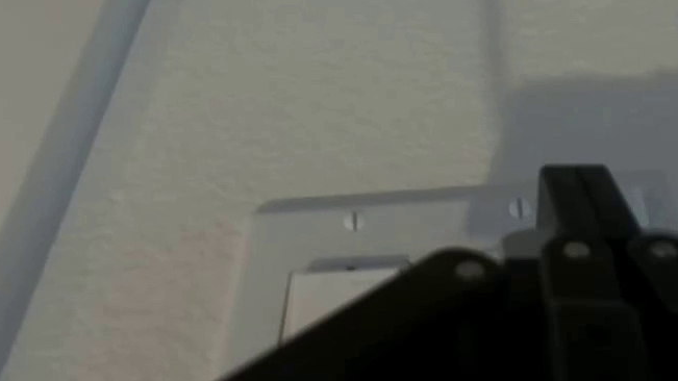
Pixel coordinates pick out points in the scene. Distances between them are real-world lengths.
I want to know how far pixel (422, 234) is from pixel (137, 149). Roughly 11 centimeters
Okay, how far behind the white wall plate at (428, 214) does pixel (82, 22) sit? Roughly 8 centimeters
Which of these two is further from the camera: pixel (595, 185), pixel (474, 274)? Pixel (595, 185)
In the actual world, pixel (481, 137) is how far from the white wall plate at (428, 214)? Roughly 4 centimeters
